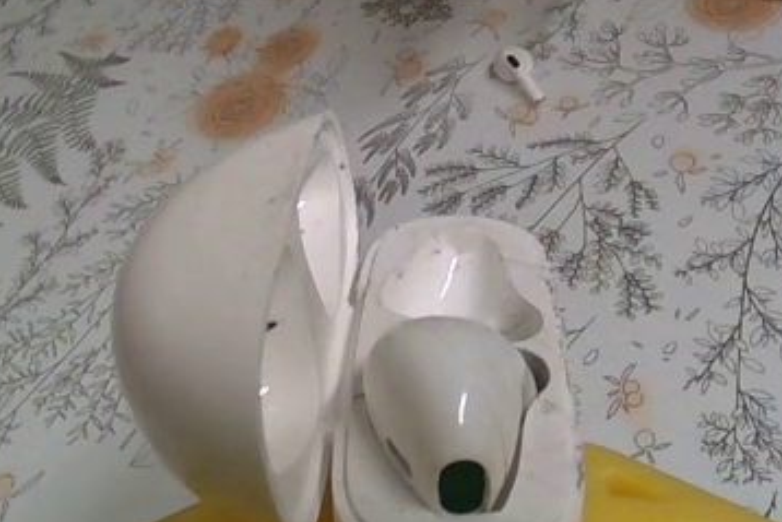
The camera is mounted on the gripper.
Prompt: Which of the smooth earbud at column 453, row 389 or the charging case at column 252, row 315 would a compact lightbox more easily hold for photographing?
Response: the smooth earbud

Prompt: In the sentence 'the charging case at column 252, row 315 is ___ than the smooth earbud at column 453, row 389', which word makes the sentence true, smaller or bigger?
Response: bigger

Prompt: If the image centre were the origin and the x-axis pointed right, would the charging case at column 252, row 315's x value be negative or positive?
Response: negative

